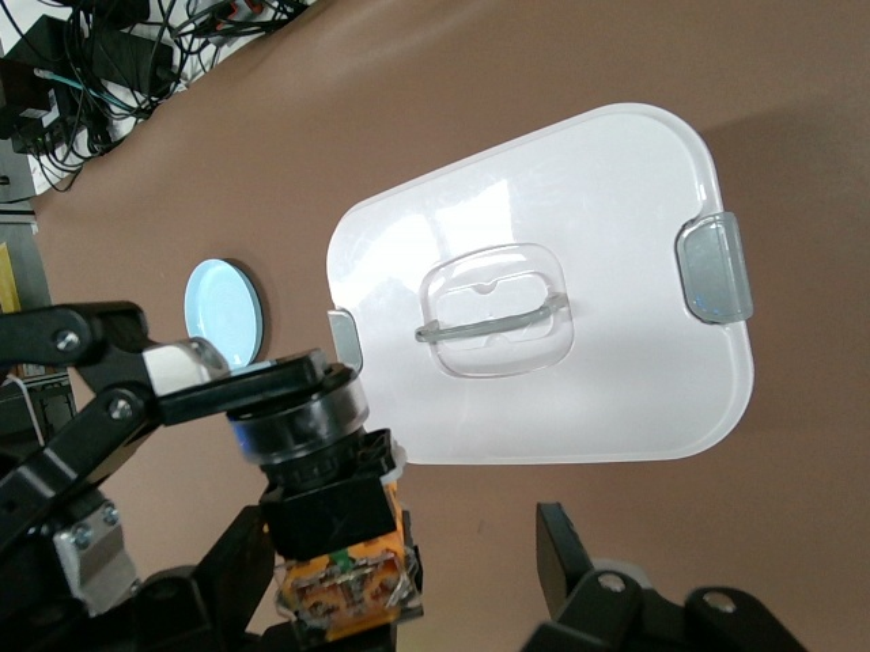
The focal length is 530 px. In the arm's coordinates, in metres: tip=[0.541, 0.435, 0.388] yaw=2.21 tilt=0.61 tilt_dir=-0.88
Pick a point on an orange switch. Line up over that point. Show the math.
Orange switch: pixel (332, 524)
Going straight down, the gripper lands at: (403, 519)
Offset right in the image ~ 0.009 m (measured in the arm's xy plane; from this camera angle, the point appears left of the landing spot)
Offset up in the image ~ 0.018 m
Image right, in the arm's axes = (cos(yaw), sin(yaw)) = (cos(2.21), sin(2.21)) = (-0.597, 0.803)
Image up, in the arm's axes = (-sin(yaw), cos(yaw)) = (-0.803, -0.597)
Move = offset right * image right + offset up * image up = 0.009 * (-0.597, 0.803) + 0.018 * (-0.803, -0.597) = (-0.020, -0.004) m
New position = tip + move = (0.541, 0.435) + (-0.020, -0.004) = (0.521, 0.431) m
Length of the move = sqrt((-0.020)**2 + (-0.004)**2) = 0.02040 m
Lined up already (within 0.02 m)? 0.02040 >= 0.02, so no
